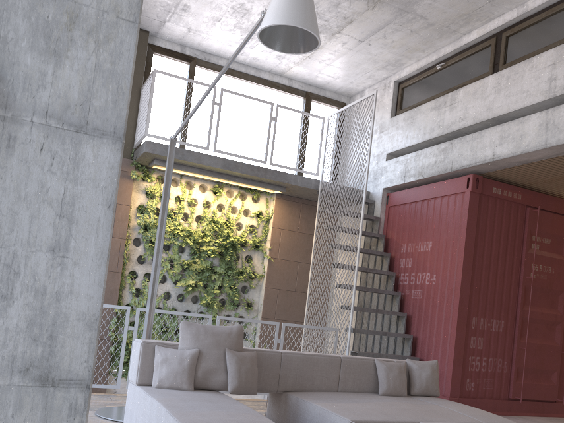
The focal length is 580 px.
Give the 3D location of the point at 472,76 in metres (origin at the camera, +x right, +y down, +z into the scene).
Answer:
(2.55, -1.78, 7.93)

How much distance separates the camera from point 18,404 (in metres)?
1.56

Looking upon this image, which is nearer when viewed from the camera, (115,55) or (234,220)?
(115,55)

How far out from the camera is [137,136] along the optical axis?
28.9 feet

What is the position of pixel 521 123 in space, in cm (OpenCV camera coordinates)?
(277, -101, 680)

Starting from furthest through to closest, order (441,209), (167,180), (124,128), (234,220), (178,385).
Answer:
(234,220)
(441,209)
(167,180)
(178,385)
(124,128)

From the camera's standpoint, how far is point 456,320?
7238 millimetres

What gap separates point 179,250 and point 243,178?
5.22ft

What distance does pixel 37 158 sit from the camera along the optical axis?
166cm

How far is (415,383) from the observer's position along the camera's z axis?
18.0ft

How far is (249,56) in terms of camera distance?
31.6ft

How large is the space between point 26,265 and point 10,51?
59 cm

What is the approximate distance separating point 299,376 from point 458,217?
11.9 ft

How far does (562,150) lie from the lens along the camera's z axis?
6.39 metres

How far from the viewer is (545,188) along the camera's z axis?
316 inches

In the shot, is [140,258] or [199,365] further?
[140,258]

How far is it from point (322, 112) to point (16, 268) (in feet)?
30.3

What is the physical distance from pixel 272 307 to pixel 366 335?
1.65m

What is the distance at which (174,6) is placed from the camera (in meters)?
8.36

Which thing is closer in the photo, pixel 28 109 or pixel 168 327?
pixel 28 109

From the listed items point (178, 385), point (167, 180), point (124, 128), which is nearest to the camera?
point (124, 128)

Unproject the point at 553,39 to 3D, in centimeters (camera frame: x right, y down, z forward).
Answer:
(308, -193, 677)

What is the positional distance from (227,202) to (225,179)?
0.79 meters
